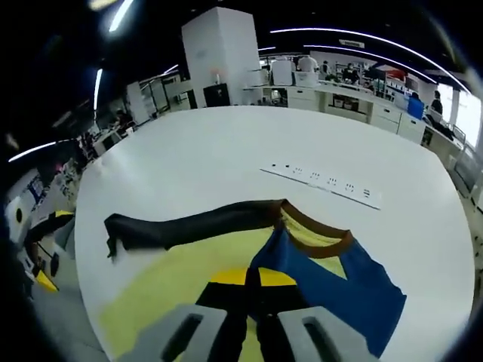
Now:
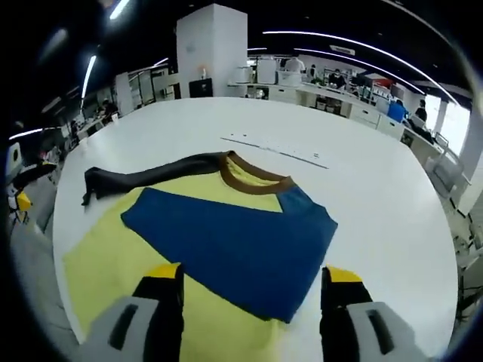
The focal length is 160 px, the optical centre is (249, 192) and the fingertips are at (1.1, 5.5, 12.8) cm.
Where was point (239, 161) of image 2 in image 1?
[294, 212]
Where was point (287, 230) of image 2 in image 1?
[355, 300]
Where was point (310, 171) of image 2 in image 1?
[362, 215]
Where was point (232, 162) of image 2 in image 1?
[286, 214]
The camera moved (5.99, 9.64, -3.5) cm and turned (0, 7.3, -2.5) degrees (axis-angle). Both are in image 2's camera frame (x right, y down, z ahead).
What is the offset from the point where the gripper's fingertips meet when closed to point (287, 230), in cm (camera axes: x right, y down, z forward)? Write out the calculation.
Match in image 1: (355, 300)
Lens distortion: too large to triangulate
Depth by eye: about 20.0 cm
Right of the camera: about 4.9 cm
Down from the camera: about 4.9 cm
From the fingertips = (right, down, depth) - fingertips = (4.9, 4.9, 20.0) - (1.1, 5.5, 12.8) = (3.8, -0.6, 7.2) cm
Would closing now pinch that exact spot? no
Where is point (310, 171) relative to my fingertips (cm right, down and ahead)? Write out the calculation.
Match in image 1: (362, 215)
Lens distortion: too large to triangulate
Depth by eye: about 30.7 cm
Right of the camera: about 12.4 cm
Down from the camera: about -4.3 cm
From the fingertips = (right, down, depth) - fingertips = (12.4, -4.3, 30.7) - (1.1, 5.5, 12.8) = (11.3, -9.8, 17.9) cm
Would closing now pinch that exact spot? no
